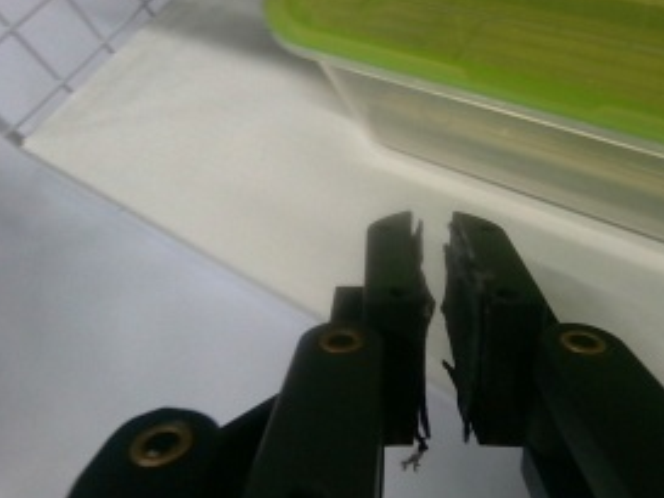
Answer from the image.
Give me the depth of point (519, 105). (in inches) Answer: 3.9in
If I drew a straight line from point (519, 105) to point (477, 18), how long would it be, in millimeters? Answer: 102mm
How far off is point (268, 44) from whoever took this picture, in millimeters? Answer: 207mm
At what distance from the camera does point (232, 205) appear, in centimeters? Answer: 17.1cm
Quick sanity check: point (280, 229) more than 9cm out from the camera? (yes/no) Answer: yes
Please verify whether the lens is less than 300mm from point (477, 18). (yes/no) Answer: yes
